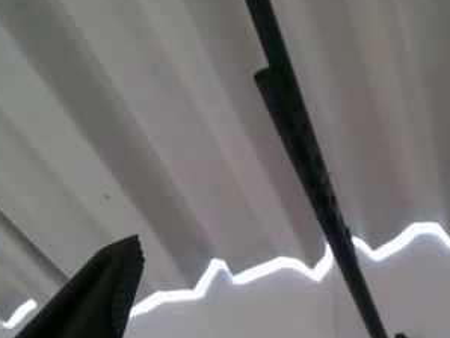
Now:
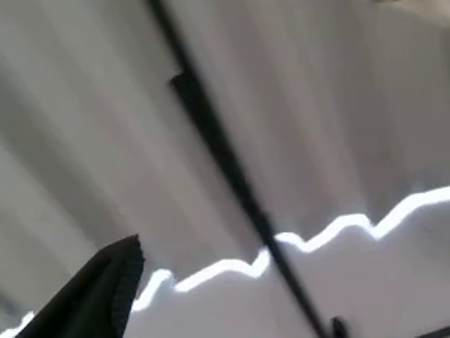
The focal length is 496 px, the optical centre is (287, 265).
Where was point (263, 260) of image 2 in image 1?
[327, 262]
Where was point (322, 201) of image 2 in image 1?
[398, 205]
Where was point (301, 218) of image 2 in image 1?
[372, 221]
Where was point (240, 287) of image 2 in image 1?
[300, 288]
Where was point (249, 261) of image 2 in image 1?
[310, 262]
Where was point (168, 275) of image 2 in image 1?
[224, 266]
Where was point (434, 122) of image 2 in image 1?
out of view
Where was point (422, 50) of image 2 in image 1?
out of view
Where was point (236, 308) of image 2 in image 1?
[293, 309]
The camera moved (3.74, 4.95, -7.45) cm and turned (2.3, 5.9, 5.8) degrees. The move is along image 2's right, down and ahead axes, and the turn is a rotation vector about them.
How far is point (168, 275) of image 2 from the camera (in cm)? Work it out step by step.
In image 1: (224, 266)
Lens distortion: small
With the camera's turn undone = (224, 266) rotated by (-2.3, -5.9, -5.8) degrees = (173, 295)
Parallax in y = 295 - 275 = 20 px
Pixels from centre = 295 - 265 = 30 px
Depth = (focal length · move down - pixels from centre · move ahead) / parallax = (496 · 4.95 - 30 · (-7.45)) / 20 = (2455.2 - (-223.5)) / 20 = 2678.7 / 20 = 133.9 cm
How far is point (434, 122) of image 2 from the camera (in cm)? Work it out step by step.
In image 1: out of view, so can't triangulate
Depth ≈ 117.2 cm
